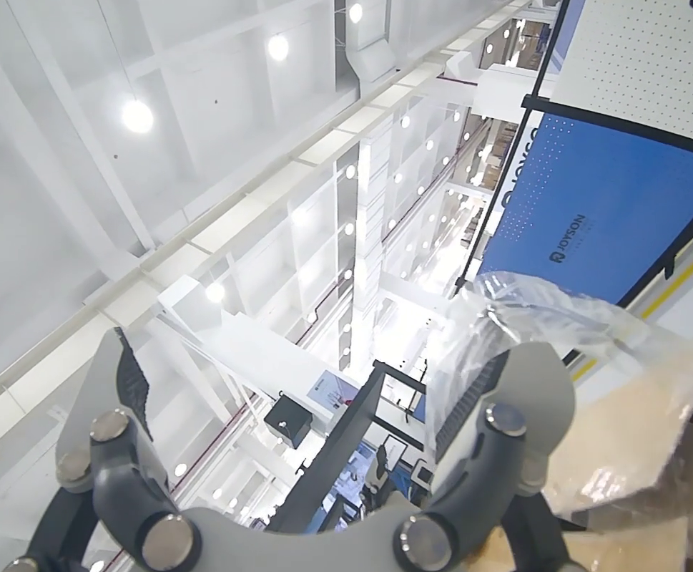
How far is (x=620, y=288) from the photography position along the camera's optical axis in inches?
91.05

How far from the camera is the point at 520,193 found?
228.4 cm

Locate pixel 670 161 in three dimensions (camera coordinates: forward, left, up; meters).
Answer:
(1.812, -1.613, 0.616)

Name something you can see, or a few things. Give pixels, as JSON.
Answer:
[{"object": "clear film strip", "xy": [546, 322]}]

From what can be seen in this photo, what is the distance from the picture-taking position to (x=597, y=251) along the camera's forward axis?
7.410 feet

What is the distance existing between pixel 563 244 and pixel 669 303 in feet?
2.051

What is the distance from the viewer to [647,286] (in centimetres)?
222.2

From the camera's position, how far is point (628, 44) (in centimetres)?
163.1

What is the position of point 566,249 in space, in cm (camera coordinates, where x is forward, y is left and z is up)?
(234.3, -139.4, 21.1)

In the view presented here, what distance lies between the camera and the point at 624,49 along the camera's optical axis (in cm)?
164.7

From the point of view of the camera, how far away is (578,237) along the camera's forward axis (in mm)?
2263

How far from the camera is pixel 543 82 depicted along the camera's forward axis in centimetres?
188.9
